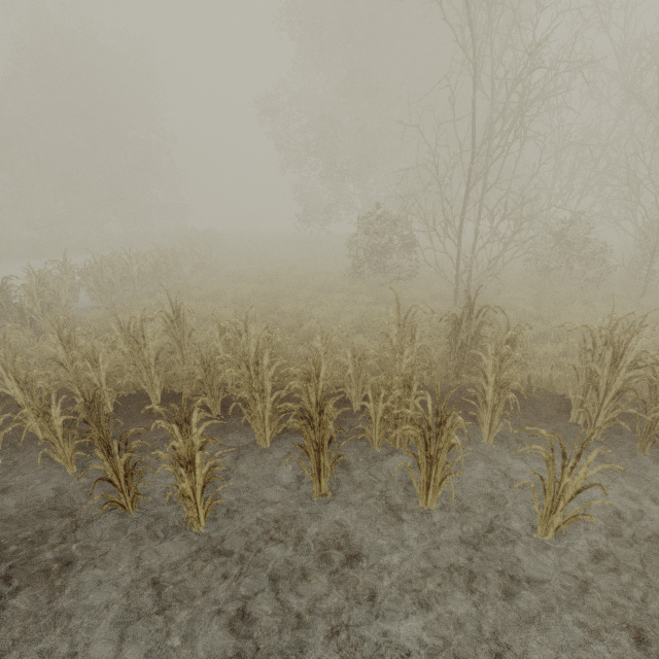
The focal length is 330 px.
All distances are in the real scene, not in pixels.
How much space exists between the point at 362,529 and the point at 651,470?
13.6ft

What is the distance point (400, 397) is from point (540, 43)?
9077 mm

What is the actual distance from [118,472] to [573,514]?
16.5ft

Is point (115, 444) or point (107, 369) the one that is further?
point (107, 369)

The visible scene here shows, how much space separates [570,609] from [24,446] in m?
7.54

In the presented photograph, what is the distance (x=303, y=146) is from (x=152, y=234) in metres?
15.5

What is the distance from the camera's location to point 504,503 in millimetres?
4141

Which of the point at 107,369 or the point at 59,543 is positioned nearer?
the point at 59,543

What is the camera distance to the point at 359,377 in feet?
18.6

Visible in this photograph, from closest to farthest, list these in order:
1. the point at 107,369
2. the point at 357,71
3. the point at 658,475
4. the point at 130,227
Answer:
the point at 658,475, the point at 107,369, the point at 357,71, the point at 130,227

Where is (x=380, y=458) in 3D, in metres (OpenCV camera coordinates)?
(0.75, 1.91, 4.88)

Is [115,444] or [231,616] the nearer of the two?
[231,616]

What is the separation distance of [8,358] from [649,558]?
10.1 m

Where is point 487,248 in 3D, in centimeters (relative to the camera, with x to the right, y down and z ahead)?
(974, -498, 2030)

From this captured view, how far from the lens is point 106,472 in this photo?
3.73 metres

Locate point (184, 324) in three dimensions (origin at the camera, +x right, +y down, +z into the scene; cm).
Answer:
(-286, -9, 652)

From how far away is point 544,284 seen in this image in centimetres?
1189

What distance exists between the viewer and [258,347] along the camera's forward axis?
4621 mm

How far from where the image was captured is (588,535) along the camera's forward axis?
12.2 feet

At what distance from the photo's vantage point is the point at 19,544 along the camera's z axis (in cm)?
379

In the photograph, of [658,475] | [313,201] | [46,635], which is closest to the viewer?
[46,635]

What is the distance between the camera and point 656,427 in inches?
182

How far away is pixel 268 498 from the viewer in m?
4.28
